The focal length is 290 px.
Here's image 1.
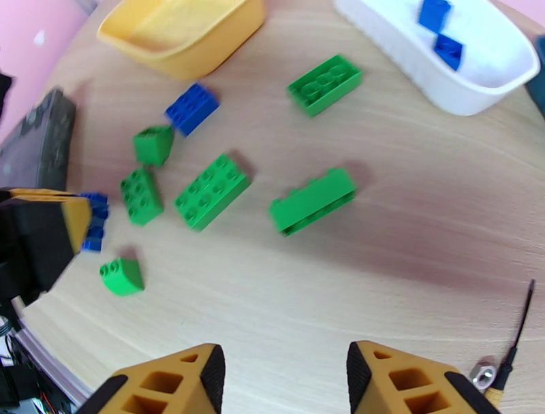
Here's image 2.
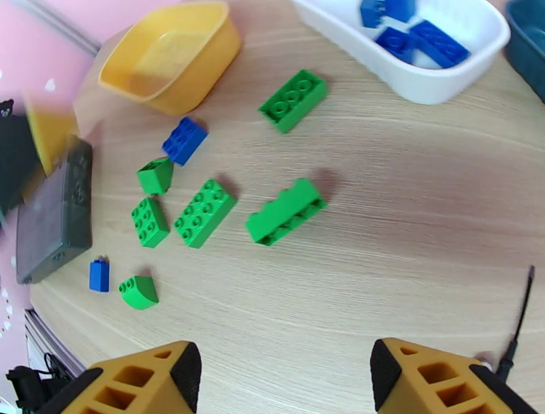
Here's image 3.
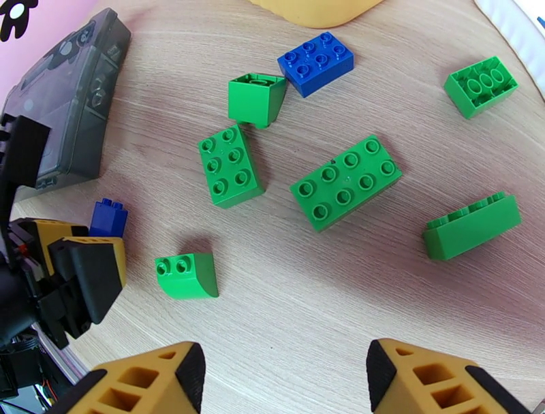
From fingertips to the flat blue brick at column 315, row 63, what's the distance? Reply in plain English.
About 7.1 inches straight-line.
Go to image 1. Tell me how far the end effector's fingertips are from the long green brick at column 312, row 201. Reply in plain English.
roughly 5.0 inches
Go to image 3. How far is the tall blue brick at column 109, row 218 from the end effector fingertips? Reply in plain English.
It's 7.5 inches.
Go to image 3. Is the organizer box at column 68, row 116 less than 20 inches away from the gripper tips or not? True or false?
True
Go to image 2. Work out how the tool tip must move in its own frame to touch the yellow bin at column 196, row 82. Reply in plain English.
About 3.8 inches left, 3.4 inches up and 10.5 inches forward.
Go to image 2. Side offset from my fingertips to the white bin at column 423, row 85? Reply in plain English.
About 4.3 inches right.
